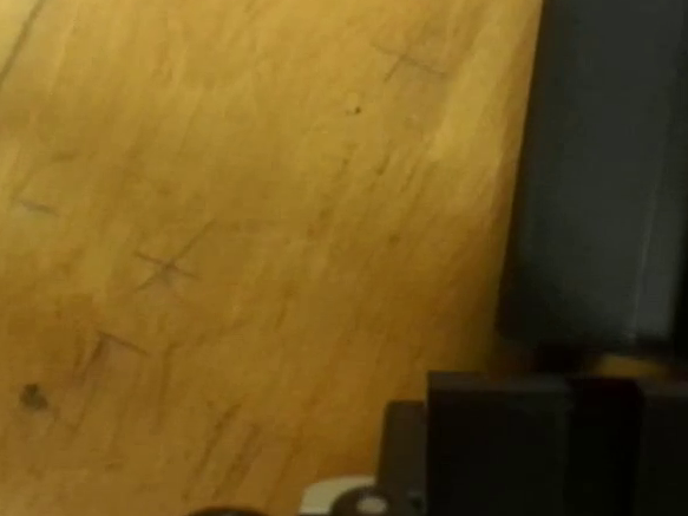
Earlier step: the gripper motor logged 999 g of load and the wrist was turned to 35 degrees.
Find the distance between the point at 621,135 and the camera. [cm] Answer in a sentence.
Measured from the camera, the point at 621,135 is 16.7 centimetres away.
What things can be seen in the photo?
A worn wooden surface, a large dark object at the right, and dark gripper parts along the bottom.
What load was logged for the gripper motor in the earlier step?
999 g
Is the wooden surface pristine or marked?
Marked and scratched
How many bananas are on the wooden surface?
There are no bananas in view.
